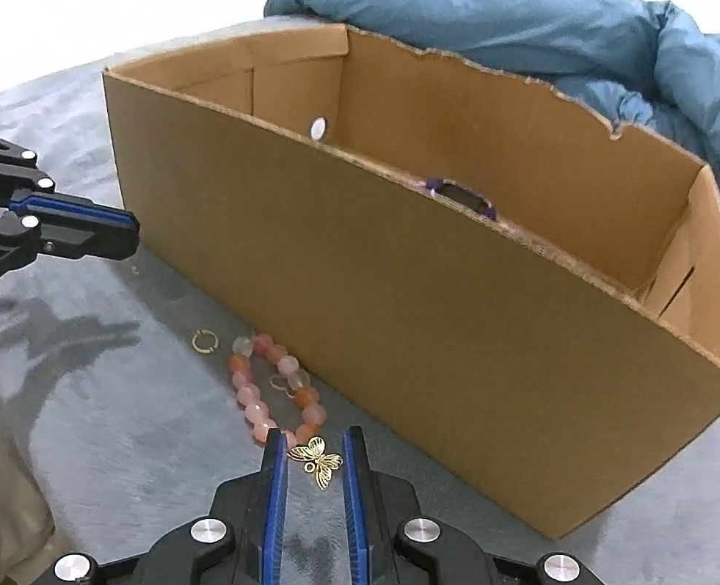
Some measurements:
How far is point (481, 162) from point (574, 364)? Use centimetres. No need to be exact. 24 cm
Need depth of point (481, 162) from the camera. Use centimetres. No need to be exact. 32 cm
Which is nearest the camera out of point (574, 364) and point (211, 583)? point (211, 583)
